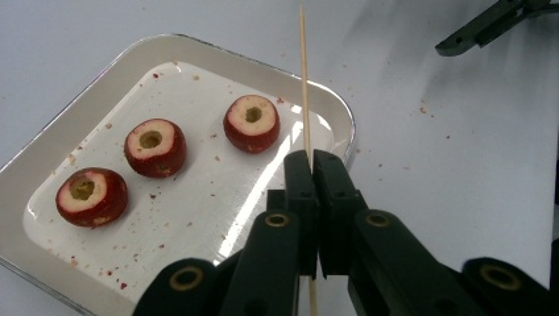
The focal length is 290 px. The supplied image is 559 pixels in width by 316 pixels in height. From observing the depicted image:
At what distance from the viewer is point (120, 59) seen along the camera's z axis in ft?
0.572

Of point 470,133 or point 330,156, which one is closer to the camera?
point 330,156

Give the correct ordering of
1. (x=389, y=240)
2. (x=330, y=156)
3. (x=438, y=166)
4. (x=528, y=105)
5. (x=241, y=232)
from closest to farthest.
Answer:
1. (x=389, y=240)
2. (x=330, y=156)
3. (x=241, y=232)
4. (x=438, y=166)
5. (x=528, y=105)

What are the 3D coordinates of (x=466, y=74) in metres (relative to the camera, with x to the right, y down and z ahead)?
(0.131, -0.059, 0.199)

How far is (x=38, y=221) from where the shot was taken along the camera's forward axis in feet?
0.472

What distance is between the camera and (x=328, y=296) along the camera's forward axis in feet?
0.435

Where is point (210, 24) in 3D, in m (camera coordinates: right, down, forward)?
(-0.054, -0.103, 0.219)

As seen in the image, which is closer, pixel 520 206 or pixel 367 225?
pixel 367 225

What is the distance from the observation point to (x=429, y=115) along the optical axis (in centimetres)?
18.3

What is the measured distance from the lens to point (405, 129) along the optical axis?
177 millimetres

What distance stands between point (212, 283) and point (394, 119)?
16.0 cm

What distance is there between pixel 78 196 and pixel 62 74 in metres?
0.110

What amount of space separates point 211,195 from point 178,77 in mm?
88

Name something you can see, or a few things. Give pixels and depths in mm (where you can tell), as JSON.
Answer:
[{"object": "thin wooden skewer", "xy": [303, 79]}, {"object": "white tray", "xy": [40, 163], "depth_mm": 150}]

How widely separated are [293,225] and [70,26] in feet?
0.809

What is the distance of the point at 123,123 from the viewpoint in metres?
0.172

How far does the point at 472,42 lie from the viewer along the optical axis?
156mm

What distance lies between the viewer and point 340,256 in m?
0.075
